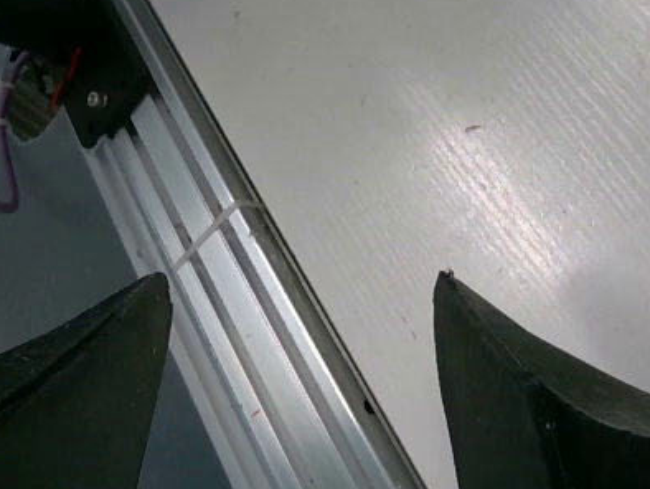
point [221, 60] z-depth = 364 millimeters
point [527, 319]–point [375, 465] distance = 97 millimeters
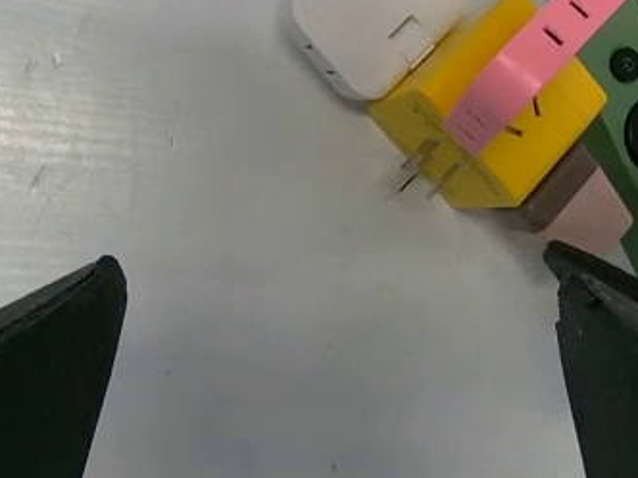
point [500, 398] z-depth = 338 millimeters
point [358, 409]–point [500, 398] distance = 68 millimeters
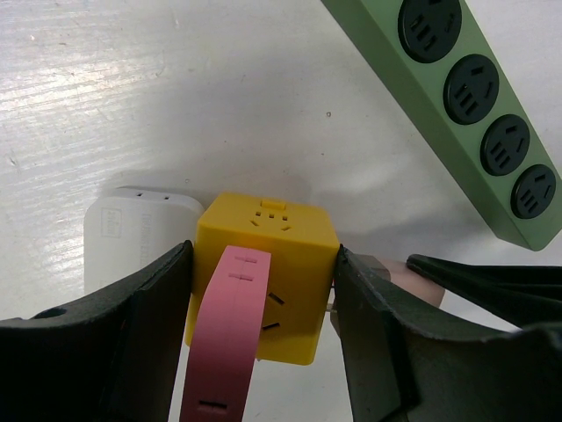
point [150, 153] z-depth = 175 millimeters
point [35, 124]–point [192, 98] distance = 72 millimeters
